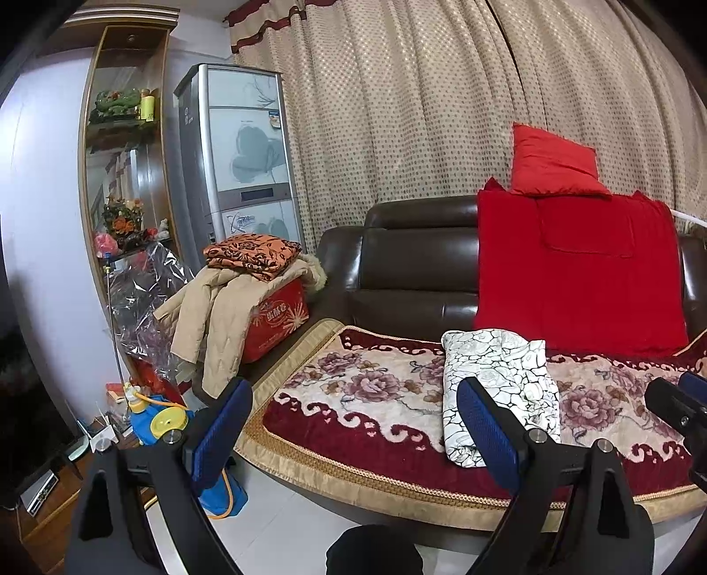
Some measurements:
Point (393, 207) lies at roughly 103.9 centimeters from the camera.
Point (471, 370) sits 49.8 centimeters from the camera.
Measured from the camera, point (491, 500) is 31.9 centimeters away.
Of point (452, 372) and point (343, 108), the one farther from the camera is point (343, 108).
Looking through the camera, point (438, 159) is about 100.7 centimeters away.
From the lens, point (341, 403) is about 60.0 centimeters away.
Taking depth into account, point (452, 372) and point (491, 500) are 28.1 centimeters apart.
